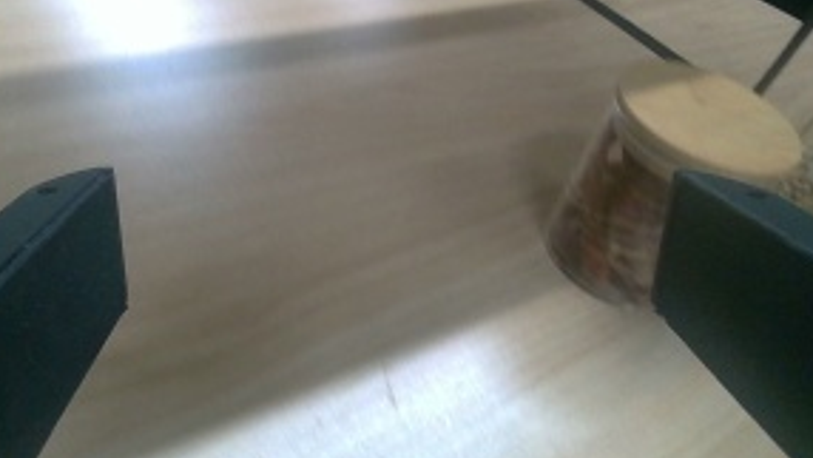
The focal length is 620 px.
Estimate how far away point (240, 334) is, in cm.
21.5
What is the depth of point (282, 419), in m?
0.195
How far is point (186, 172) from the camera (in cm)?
27.0
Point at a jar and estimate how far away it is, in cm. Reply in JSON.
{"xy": [689, 120], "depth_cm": 21.1}
